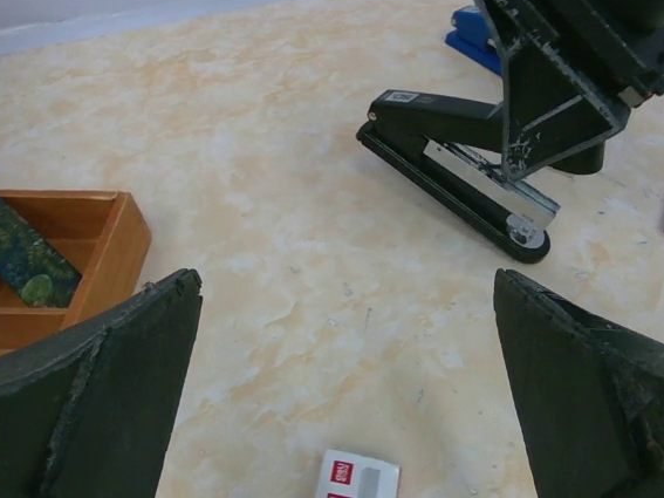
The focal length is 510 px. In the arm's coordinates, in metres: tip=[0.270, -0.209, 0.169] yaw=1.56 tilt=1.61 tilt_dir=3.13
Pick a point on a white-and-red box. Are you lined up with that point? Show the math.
White-and-red box: at (356, 475)
Where the gripper would land if it went straight down: (349, 448)
Gap right in the image ≈ 0.004 m
Gap up in the image ≈ -0.013 m
Image right, in the arm's axes = (cos(yaw), sin(yaw)) = (cos(1.56), sin(1.56)) = (0.011, 1.000)
Image up, in the arm's axes = (-sin(yaw), cos(yaw)) = (-1.000, 0.011)
Move = gap right × image right + gap up × image up = 0.004 × (0.011, 1.000) + (-0.013) × (-1.000, 0.011) = (0.013, 0.004) m
Goal = tip + move = (0.270, -0.209) + (0.013, 0.004) = (0.283, -0.205) m
Distance to move = √(0.013² + 0.004²) = 0.014 m
Lined up (within 0.02 m)? 0.014 < 0.02, so yes
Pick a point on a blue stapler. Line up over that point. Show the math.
Blue stapler: at (470, 38)
Where the gripper would land if it went straight down: (349, 448)
Gap right in the image ≈ 0.119 m
Gap up in the image ≈ 0.380 m
Image right, in the arm's axes = (cos(yaw), sin(yaw)) = (cos(1.56), sin(1.56)) = (0.011, 1.000)
Image up, in the arm's axes = (-sin(yaw), cos(yaw)) = (-1.000, 0.011)
Move = gap right × image right + gap up × image up = 0.119 × (0.011, 1.000) + 0.380 × (-1.000, 0.011) = (-0.379, 0.123) m
Goal = tip + move = (0.270, -0.209) + (-0.379, 0.123) = (-0.109, -0.086) m
Distance to move = √((-0.379)² + 0.123²) = 0.398 m
Lined up before moving (within 0.02 m)? 0.398 ≥ 0.02, so no
